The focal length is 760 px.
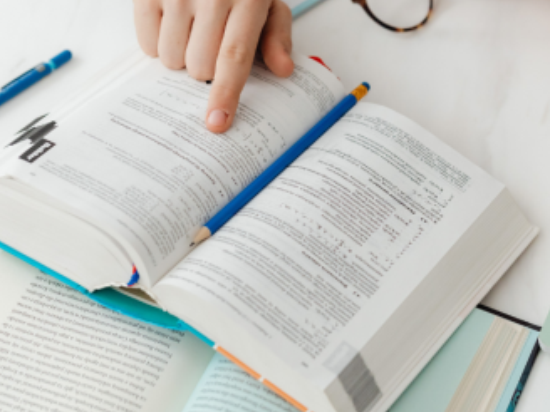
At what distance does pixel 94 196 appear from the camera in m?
0.57

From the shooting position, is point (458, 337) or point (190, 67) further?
point (190, 67)

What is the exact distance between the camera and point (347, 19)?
2.55ft

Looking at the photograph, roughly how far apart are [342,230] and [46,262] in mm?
219

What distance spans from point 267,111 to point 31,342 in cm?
25

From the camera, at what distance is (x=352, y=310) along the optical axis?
54 cm

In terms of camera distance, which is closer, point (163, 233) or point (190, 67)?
point (163, 233)

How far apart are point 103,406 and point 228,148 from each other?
0.21 m

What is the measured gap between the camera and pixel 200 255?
22.0 inches

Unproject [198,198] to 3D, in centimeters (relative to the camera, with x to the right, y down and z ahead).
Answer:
(-6, -1, 59)

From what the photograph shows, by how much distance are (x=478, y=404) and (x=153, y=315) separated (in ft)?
0.80

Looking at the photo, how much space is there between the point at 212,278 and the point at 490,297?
22 cm

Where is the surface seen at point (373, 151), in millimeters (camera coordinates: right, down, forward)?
(79, -44, 609)

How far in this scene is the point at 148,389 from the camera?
564 mm

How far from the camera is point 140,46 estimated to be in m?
0.74

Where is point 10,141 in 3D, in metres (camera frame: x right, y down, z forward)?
(-0.20, -0.05, 0.62)

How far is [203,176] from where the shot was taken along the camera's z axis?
1.96 ft

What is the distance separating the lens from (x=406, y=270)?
0.56m

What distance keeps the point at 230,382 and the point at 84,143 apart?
0.21m

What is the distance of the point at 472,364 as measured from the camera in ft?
1.82
